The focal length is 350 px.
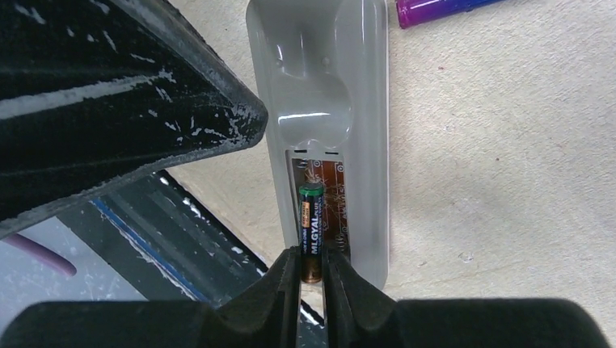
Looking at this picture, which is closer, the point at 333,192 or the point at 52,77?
the point at 52,77

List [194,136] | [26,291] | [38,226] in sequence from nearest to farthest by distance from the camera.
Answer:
[194,136] → [38,226] → [26,291]

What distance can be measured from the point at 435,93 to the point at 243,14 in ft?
0.27

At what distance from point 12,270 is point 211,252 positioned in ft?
0.85

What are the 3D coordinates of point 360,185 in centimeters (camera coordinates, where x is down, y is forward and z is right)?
(0.4, 13.4, 2.0)

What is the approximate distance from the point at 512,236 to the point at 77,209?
0.26m

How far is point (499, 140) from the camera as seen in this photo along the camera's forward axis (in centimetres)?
12.5

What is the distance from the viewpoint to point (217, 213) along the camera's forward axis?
20.2 cm

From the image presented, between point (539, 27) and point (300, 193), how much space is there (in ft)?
0.32

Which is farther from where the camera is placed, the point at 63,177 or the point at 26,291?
the point at 26,291

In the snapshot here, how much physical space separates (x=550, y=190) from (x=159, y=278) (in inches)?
9.30

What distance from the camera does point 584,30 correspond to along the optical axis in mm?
103

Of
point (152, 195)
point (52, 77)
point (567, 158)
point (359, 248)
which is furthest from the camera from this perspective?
point (152, 195)

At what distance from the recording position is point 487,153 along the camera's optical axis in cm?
12.9

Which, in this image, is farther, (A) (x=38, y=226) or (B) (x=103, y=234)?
(A) (x=38, y=226)

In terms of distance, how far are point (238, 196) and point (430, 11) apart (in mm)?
127

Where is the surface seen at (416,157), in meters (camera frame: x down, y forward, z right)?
(-0.006, 0.141, 0.044)

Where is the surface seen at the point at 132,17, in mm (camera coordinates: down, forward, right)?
(-25, 58, -28)

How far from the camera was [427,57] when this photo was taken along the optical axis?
0.404ft

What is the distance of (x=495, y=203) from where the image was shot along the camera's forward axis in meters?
0.14

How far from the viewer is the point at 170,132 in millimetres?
78

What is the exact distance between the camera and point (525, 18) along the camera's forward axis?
107 mm

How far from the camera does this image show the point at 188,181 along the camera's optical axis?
199 millimetres
